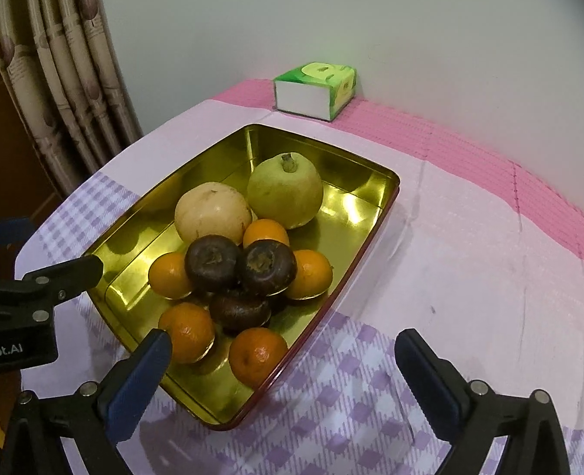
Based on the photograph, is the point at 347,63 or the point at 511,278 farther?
the point at 347,63

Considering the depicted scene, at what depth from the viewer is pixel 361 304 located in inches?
7.59

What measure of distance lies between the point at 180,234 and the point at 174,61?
0.677 meters

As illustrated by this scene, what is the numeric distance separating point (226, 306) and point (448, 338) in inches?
6.58

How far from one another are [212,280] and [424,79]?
43.5 centimetres

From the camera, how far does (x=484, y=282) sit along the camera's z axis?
0.198 m

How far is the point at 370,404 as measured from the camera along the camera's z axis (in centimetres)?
14.6

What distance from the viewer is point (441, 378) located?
0.061 metres

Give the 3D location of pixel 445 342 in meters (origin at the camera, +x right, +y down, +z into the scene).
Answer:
(0.118, 0.078, 0.168)

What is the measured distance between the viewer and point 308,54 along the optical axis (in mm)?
422

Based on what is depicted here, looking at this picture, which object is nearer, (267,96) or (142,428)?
(142,428)

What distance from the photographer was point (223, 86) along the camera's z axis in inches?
22.92

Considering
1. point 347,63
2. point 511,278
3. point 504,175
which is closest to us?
point 511,278

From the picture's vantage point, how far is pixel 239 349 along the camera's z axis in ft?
0.473

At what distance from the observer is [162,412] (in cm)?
14.0

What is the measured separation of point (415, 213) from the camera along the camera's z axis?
0.823 ft

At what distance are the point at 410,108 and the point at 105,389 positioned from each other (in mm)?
508

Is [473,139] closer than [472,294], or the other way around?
[472,294]

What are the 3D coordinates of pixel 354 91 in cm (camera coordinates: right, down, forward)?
(11.3, -26.5, 42.2)

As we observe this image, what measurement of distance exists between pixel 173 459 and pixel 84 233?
260 mm

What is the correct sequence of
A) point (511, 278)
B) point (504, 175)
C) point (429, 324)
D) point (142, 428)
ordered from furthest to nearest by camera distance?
point (504, 175) > point (511, 278) > point (429, 324) > point (142, 428)

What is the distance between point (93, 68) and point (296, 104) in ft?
2.929

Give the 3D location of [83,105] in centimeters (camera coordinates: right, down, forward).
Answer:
(-75.7, -50.5, 66.7)
